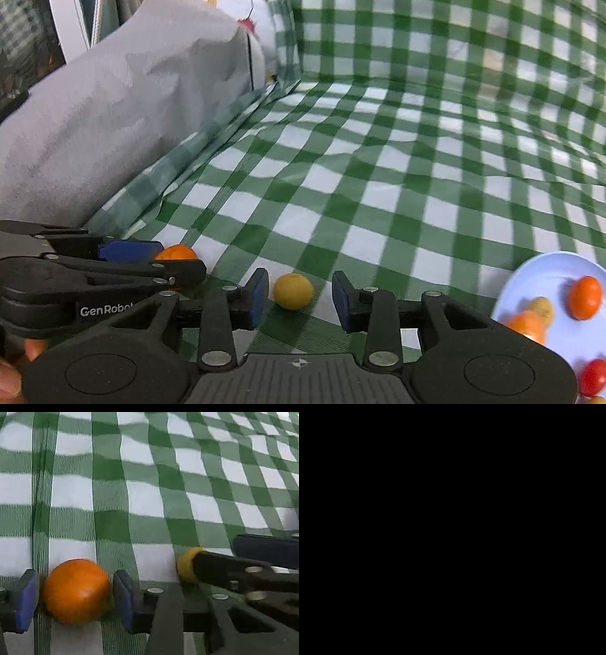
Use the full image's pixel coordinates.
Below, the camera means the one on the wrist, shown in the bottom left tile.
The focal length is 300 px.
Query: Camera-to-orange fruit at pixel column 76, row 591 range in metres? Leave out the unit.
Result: 0.137
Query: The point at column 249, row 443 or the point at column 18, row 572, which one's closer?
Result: point at column 18, row 572
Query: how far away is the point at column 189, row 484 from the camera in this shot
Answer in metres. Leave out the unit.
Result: 0.280
